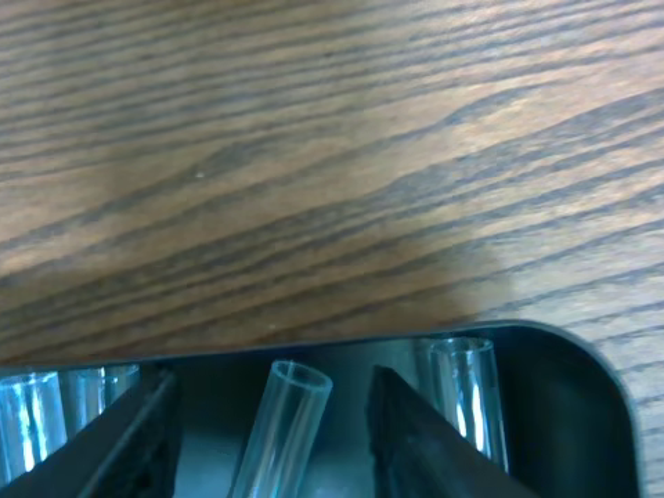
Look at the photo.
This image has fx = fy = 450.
Query: How far does the hand have to reach forward to get level with the tray seen at (559, 363), in millimetres? No need to be exact.
Result: 6
Query: Relative to the gripper, how far over to the left or right is the tray seen at (559, 363), in millimetres? No need to be exact. Positive means right.
Result: 65
